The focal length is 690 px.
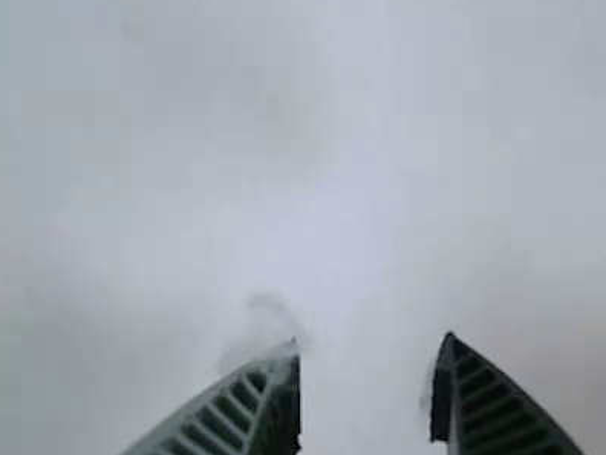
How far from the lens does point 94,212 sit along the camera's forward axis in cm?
19.3

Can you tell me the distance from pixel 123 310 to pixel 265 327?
39 mm

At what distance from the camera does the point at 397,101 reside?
0.185 meters

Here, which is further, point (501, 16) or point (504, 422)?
point (501, 16)

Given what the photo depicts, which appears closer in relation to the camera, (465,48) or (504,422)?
(504,422)

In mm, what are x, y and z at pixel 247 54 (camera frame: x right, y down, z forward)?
(-15, -47, 189)

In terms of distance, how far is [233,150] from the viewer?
0.622 ft

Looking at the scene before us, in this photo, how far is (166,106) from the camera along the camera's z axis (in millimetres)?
191

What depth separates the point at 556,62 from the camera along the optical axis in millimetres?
181

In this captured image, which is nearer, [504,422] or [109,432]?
[504,422]

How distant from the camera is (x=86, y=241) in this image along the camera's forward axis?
0.635 ft

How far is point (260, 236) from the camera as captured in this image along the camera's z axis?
189 mm

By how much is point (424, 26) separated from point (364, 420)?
107 millimetres

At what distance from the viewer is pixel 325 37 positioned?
18.7cm

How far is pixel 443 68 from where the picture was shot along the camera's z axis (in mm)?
184

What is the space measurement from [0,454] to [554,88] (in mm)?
181

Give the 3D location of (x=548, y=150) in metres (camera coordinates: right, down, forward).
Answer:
(0.065, -0.020, 0.182)

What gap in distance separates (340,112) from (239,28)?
0.116 ft

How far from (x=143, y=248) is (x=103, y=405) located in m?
0.044

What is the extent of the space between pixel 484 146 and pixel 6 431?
152 millimetres

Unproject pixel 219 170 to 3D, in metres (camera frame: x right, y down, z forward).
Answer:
(-0.023, -0.015, 0.190)
